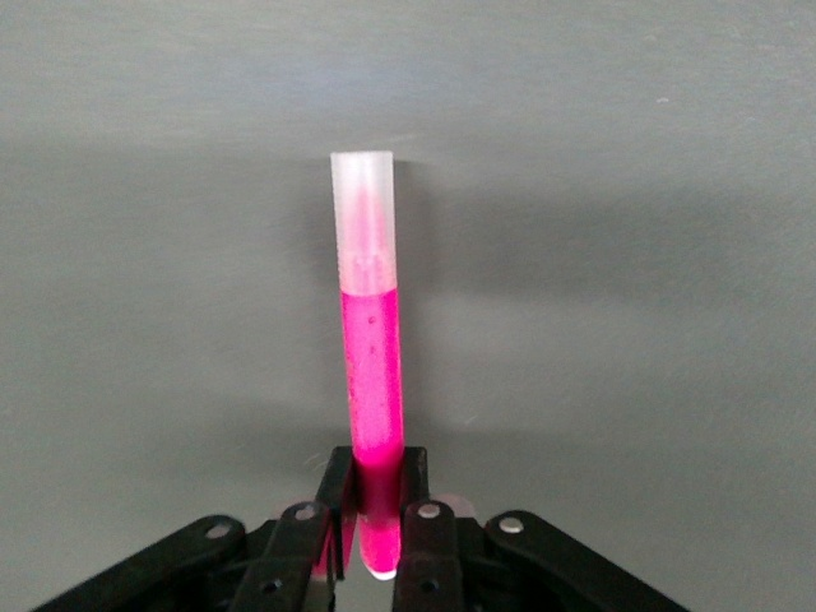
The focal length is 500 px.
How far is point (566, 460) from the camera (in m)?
0.174
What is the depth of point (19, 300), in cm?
16.6
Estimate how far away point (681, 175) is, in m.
0.138
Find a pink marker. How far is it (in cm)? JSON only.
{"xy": [361, 175], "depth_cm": 12.0}
